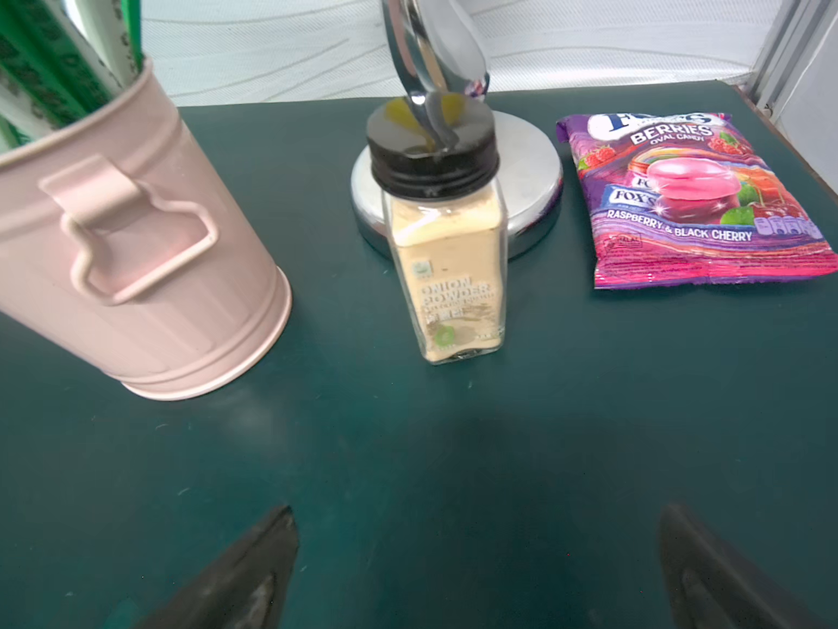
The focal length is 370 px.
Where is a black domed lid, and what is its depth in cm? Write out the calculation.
Location: (433, 150)
Endpoints: (370, 154), (495, 139)
Size in the image = sqrt((495 - 370)^2 + (154 - 139)^2) = 126 px
True size: about 4.5 cm
Distance from the camera = focal length * true size / size in the image = 370 * 4.5 / 126 = 13.2 cm
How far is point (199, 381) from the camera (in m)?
0.19
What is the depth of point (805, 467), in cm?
16.8
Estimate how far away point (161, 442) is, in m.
0.18
